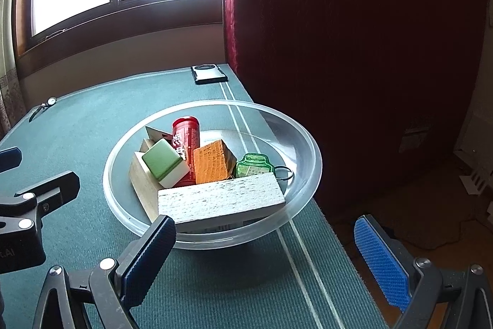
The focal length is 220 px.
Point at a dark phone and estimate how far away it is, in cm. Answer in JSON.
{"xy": [208, 74], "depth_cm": 51.1}
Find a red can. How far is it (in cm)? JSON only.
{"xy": [186, 137], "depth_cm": 21.4}
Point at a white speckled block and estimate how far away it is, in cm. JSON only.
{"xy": [219, 201], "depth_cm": 14.6}
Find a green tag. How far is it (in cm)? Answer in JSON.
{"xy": [255, 166], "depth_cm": 21.4}
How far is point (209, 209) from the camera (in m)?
0.14
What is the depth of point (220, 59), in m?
0.76
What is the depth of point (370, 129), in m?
0.81
